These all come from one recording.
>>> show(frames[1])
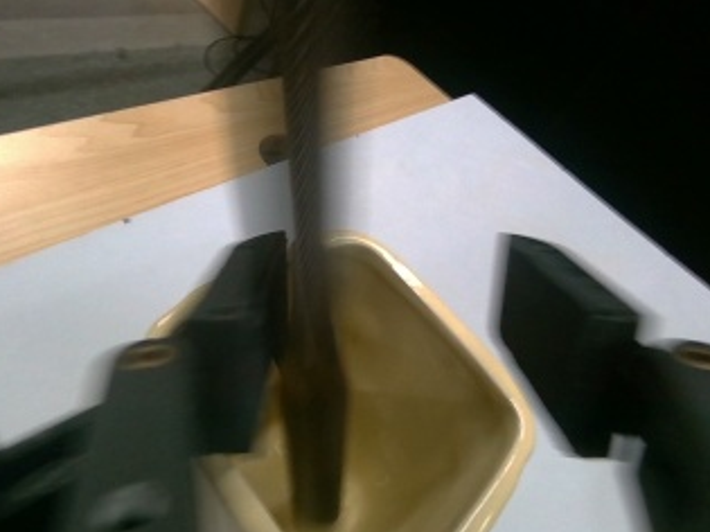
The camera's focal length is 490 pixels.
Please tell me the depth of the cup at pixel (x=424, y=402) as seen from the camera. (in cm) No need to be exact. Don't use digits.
sixteen centimetres
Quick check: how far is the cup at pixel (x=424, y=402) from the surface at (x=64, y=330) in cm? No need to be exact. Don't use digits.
sixteen centimetres
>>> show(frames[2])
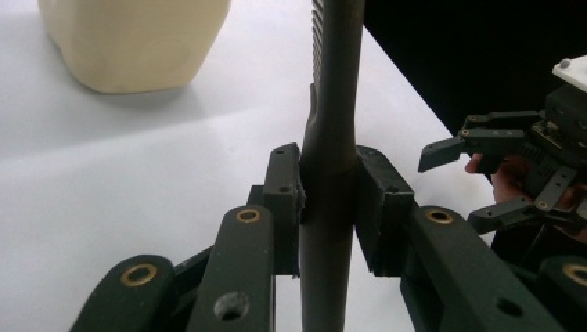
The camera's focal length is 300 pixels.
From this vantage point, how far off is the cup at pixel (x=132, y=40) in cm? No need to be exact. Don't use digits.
sixteen centimetres
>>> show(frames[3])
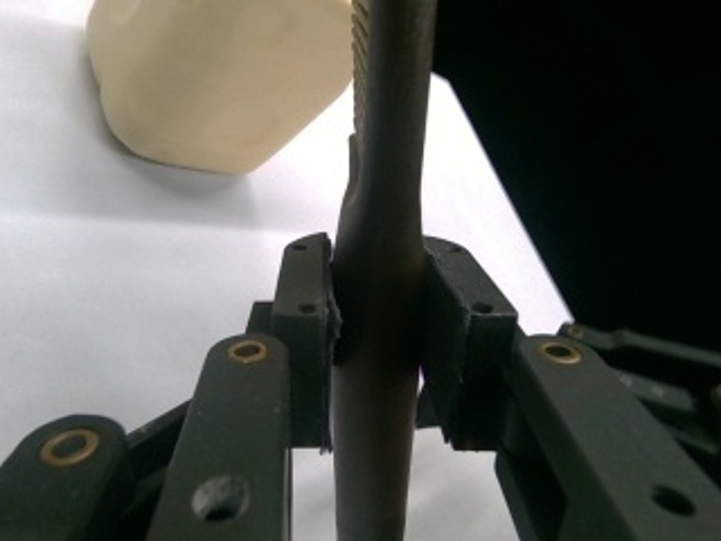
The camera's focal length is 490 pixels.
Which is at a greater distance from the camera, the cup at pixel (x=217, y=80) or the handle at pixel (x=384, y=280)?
the cup
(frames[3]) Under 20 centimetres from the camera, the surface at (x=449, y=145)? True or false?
false
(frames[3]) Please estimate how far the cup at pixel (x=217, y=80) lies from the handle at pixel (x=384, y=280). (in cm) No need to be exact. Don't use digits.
twelve centimetres
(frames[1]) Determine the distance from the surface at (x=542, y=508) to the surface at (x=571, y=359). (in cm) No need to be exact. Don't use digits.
twenty-one centimetres
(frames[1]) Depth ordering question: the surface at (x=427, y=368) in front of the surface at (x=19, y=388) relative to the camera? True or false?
true
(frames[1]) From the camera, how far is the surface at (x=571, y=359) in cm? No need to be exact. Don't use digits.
eight centimetres
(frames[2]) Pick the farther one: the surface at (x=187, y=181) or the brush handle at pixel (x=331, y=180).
the surface at (x=187, y=181)
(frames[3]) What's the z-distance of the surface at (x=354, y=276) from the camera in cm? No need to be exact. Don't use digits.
nine centimetres
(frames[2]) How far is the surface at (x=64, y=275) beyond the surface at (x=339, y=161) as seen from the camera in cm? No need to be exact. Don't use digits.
five centimetres
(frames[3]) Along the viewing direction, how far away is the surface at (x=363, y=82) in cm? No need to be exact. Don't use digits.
eight centimetres
